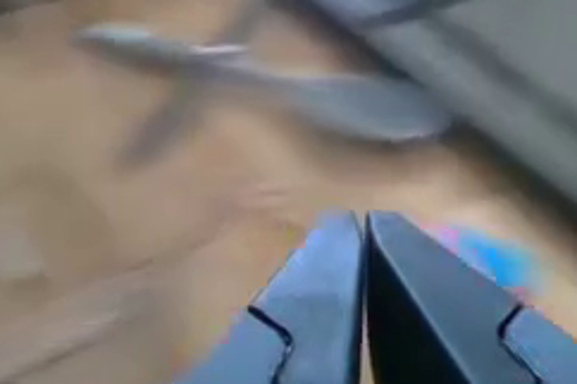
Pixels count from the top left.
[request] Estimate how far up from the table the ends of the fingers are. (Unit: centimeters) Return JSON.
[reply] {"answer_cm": 25.6}
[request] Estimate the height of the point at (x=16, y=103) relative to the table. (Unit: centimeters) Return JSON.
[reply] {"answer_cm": 0.0}
